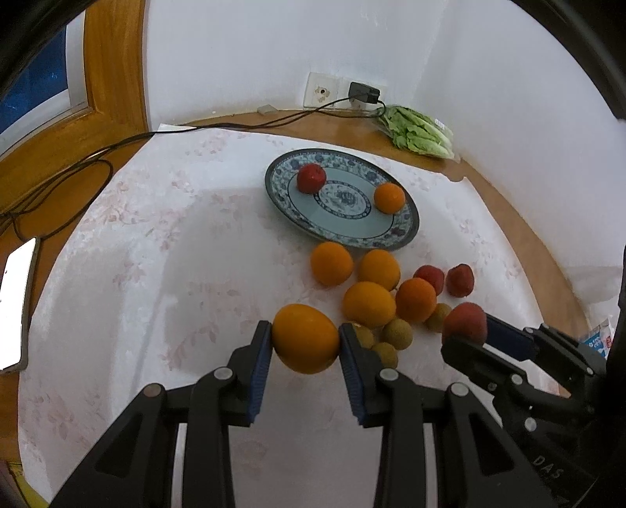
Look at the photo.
**Question:** To grab the white cloth near (166, 277), should the gripper move toward the right or left side of the image?
**Answer:** left

**Question:** Which direction of camera yaw, right or left, would take the white cloth near (166, 277) farther from the middle of the image?
**Answer:** right

